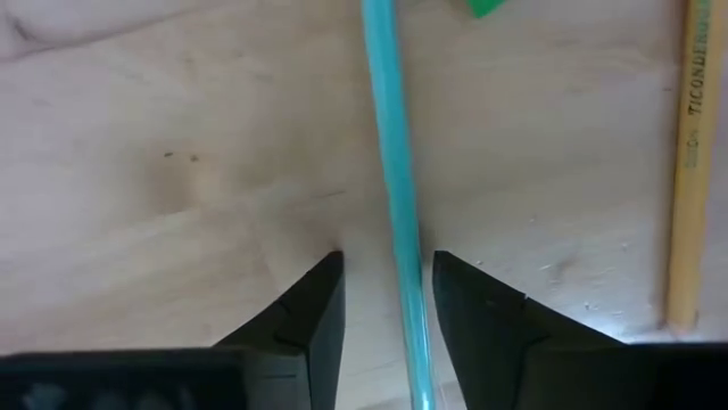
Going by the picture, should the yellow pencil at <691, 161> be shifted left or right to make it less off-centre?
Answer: left
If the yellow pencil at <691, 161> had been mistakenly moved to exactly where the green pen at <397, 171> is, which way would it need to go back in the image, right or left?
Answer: right
